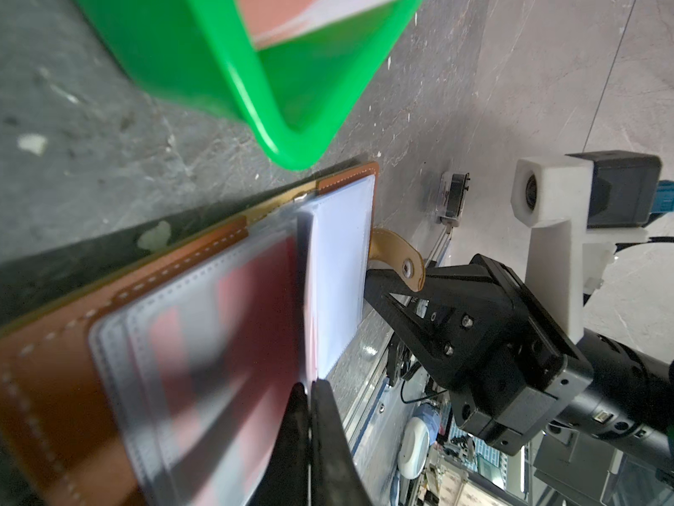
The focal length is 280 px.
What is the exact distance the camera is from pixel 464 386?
7.00 inches

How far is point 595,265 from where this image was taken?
162 mm

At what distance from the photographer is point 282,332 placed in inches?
4.43

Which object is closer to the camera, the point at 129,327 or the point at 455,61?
the point at 129,327

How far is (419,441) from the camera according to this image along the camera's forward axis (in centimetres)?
60.9

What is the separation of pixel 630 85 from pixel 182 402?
666 mm

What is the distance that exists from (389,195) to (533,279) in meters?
0.103

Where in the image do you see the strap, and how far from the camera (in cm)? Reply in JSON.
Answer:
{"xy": [398, 258], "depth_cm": 17.4}

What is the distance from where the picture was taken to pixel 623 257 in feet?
1.776

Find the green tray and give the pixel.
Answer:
(258, 66)

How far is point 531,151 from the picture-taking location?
0.538m

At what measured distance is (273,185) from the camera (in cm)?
9.7

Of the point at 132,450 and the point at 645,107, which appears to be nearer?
the point at 132,450

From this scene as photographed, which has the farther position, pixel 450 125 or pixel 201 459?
pixel 450 125

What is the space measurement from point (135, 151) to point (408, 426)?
702 millimetres

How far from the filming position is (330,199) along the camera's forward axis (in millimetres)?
122

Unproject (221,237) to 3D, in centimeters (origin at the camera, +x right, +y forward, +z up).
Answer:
(-3.3, 7.8, 0.4)

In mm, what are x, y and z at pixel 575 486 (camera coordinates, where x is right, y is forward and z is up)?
(472, 637, -436)

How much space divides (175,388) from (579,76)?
65.1cm
